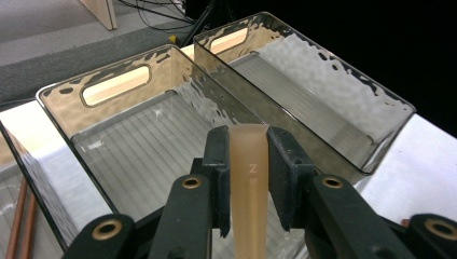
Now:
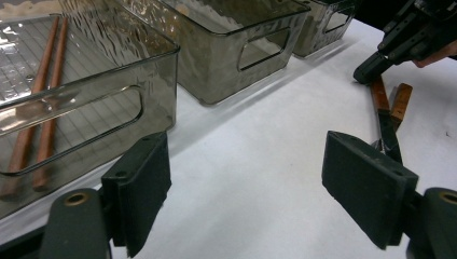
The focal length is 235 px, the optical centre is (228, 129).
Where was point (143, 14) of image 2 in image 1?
hidden
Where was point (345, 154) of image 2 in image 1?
on the gripper
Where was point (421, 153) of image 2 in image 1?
out of view
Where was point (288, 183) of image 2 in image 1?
out of view
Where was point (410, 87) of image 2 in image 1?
out of view
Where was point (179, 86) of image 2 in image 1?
out of view
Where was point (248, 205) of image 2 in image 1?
out of view
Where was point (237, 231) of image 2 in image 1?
out of view
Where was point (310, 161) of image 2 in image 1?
out of view
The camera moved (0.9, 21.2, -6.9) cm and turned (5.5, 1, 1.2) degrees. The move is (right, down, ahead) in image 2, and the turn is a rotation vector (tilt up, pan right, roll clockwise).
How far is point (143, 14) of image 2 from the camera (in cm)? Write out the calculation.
In image 1: hidden, so can't triangulate
Estimated depth ≈ 23.5 cm
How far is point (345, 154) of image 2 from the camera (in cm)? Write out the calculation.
In image 1: it moves with the camera, so can't triangulate
Estimated depth ≈ 8.6 cm
